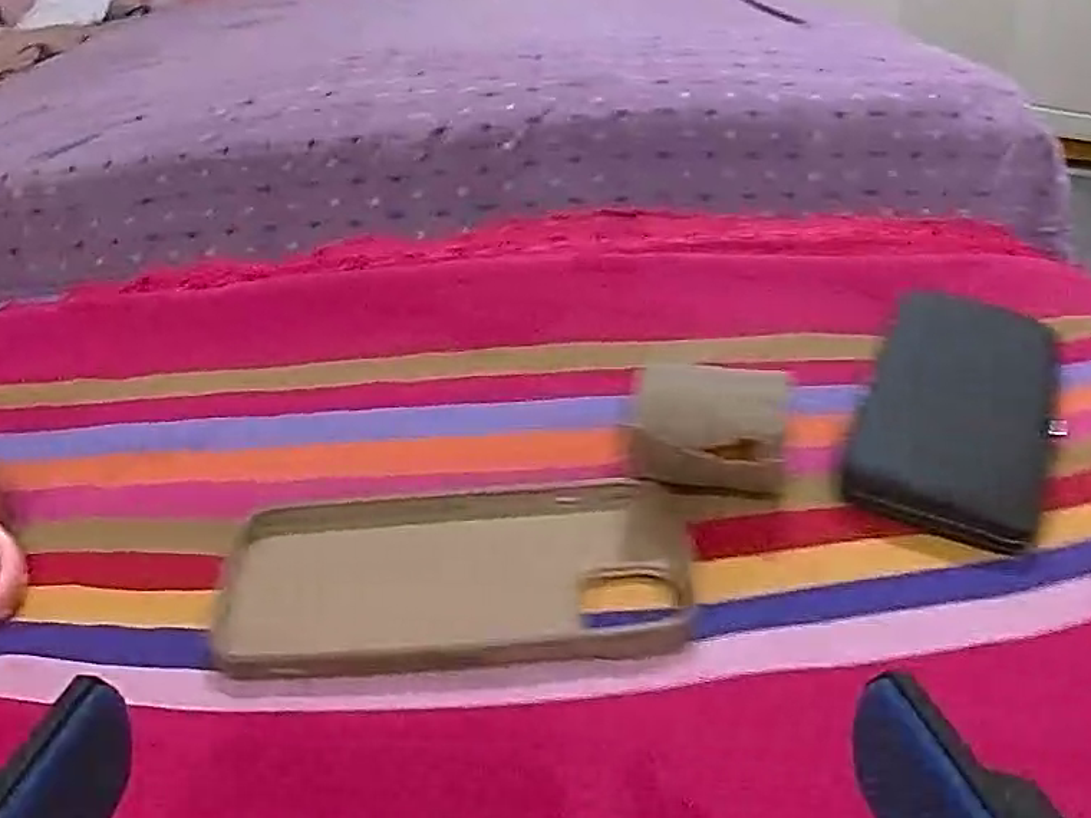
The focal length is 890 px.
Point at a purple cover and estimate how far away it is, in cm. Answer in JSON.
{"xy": [417, 99], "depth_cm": 96.8}
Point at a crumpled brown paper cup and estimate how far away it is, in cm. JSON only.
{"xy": [711, 429], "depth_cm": 28.7}
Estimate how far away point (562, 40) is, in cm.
113.8
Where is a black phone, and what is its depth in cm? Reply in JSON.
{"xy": [955, 422], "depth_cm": 30.1}
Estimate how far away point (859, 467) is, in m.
0.29
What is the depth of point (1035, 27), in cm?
200.3
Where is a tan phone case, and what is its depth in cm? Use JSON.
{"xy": [452, 580], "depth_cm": 27.8}
